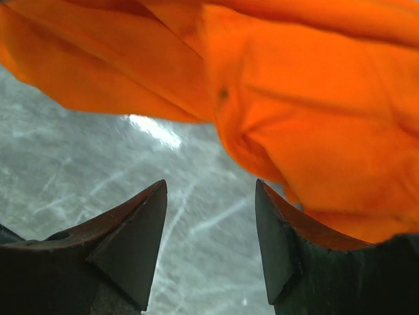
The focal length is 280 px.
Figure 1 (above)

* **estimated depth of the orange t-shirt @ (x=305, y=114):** 18.8 centimetres.
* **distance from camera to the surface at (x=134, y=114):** 21.4 centimetres.
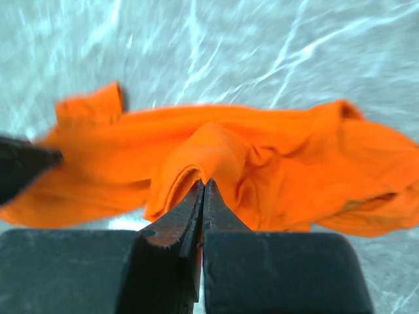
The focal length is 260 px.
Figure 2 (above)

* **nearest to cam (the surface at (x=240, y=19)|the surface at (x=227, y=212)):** The surface at (x=227, y=212).
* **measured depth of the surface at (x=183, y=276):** 5.6 centimetres.
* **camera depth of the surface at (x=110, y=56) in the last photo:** 34.8 centimetres.
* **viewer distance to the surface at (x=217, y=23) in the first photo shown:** 15.8 centimetres.
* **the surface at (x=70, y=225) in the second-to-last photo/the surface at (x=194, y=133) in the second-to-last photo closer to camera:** The surface at (x=194, y=133) in the second-to-last photo.
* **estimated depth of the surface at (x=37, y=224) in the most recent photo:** 30.8 centimetres.
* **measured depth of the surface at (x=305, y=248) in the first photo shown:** 6.4 centimetres.
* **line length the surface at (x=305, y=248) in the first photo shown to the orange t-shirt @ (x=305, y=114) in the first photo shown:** 14.2 centimetres.
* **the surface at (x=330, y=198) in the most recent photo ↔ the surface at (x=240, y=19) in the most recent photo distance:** 24.4 centimetres.
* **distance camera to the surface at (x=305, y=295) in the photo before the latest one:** 6.3 centimetres.
